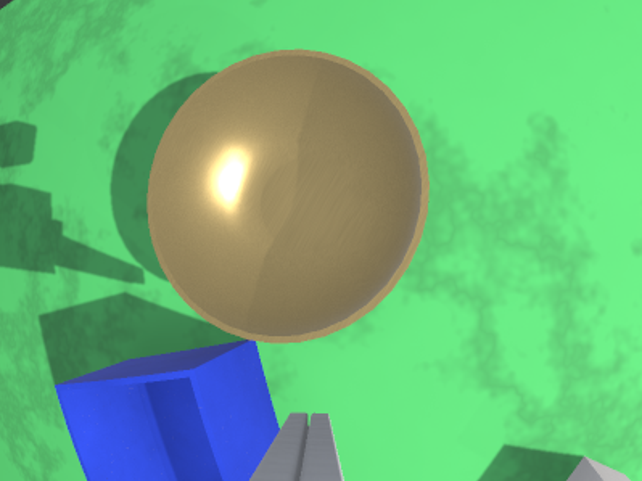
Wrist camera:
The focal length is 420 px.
### Range to the bowl at pixel [288, 197]? (in cm)
22.1

### From the camera, how far is the surface at [626, 224]? (in cm)
18.2

### What's the camera's distance to the bin at pixel [169, 452]? (in cm)
23.7

### Tell me how far into the scene the surface at [411, 89] sits, measured from the camera. (in cm)
21.2

### Distance between the bowl at pixel [288, 197] and the bin at pixel [169, 452] please
(in cm)
18.3

### Please compare the surface at [296, 118] and the surface at [66, 324] and say which is nearer to the camera.
surface at [296, 118]

### How far is the surface at [52, 253] from where the picture was taken? (in cm)
26.8

